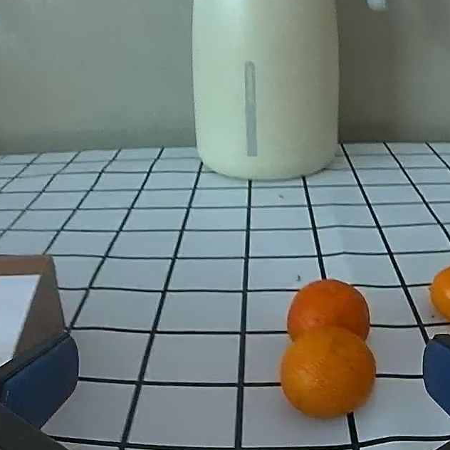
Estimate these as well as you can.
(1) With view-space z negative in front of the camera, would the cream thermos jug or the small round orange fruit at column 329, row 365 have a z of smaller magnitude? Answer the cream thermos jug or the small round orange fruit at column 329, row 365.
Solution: the small round orange fruit
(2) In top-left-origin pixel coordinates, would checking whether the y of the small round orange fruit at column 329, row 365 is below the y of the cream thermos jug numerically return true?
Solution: no
